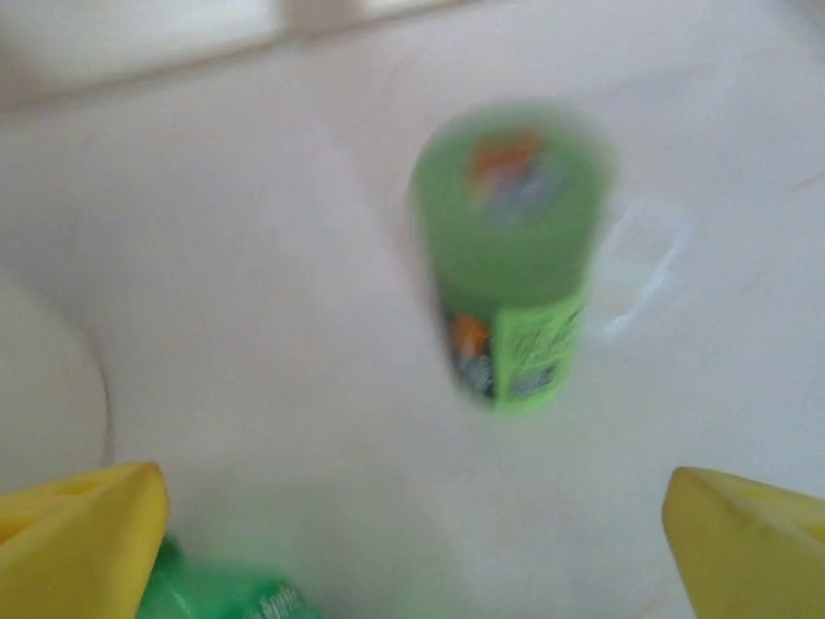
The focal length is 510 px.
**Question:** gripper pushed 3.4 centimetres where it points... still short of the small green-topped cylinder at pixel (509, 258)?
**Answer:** Yes.

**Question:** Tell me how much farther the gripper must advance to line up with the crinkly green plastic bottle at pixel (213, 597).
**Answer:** 19 millimetres.

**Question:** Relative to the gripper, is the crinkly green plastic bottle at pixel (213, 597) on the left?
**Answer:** Yes.

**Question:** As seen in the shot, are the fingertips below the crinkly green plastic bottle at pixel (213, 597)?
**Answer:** No.

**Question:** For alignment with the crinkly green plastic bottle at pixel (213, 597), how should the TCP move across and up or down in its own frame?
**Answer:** Left: 56 millimetres and down: 62 millimetres.

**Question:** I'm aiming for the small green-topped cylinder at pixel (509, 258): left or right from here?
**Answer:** Right.

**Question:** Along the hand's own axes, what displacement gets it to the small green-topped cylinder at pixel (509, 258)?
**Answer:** Right: 23 millimetres, up: 27 millimetres and forward: 48 millimetres.

